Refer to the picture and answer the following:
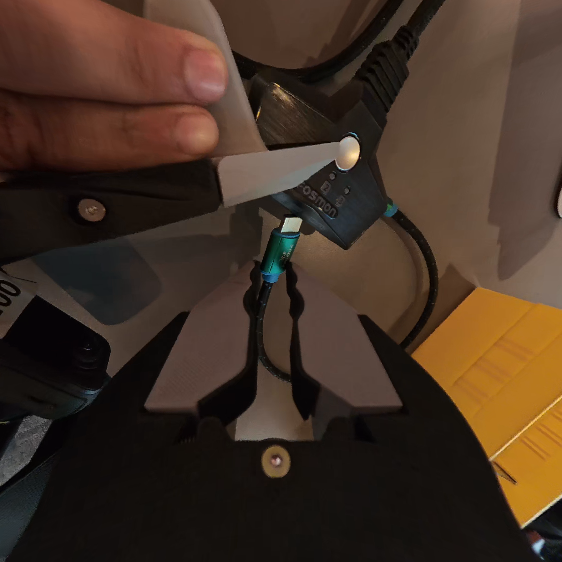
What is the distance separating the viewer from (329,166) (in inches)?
4.68

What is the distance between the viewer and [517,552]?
4.2 cm

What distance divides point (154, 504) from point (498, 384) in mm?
250

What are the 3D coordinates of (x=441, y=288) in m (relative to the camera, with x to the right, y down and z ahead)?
(0.155, 0.008, 0.248)

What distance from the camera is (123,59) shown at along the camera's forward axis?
0.061 metres

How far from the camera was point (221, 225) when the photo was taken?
0.164 m

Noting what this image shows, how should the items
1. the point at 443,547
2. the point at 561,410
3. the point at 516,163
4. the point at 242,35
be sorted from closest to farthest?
1. the point at 443,547
2. the point at 242,35
3. the point at 516,163
4. the point at 561,410

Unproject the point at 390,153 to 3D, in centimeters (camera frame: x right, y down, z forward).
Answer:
(7.6, -8.9, 18.1)

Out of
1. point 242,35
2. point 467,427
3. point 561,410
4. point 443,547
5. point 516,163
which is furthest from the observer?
point 561,410

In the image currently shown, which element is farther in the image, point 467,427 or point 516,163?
point 516,163

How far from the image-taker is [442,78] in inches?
6.80

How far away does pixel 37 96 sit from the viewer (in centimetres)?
6.1

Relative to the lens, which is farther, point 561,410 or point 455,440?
point 561,410

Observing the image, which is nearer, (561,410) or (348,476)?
(348,476)

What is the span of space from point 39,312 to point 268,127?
131 millimetres

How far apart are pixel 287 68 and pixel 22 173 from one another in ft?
0.455

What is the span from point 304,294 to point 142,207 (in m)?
0.066

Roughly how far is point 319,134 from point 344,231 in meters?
0.048

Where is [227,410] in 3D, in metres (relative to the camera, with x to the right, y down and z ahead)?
(-0.015, 0.035, 0.067)

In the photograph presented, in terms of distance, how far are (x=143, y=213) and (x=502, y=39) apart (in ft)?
0.832

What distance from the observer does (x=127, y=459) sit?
0.168ft

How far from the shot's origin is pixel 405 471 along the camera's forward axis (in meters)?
0.048

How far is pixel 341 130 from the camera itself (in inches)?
4.53
